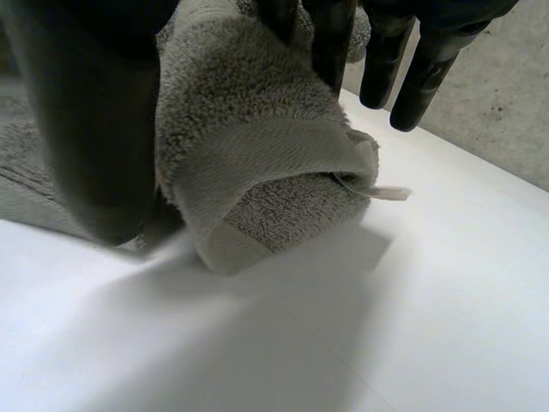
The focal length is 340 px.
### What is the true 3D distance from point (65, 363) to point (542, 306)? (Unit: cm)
37.8 cm.

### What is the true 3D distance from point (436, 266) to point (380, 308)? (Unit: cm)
8.6 cm.

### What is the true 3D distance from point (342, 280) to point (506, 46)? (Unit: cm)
47.3 cm.

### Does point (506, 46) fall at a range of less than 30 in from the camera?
Yes.

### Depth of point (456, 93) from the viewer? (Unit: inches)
21.9 in.

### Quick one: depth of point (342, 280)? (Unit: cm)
27.8 cm.

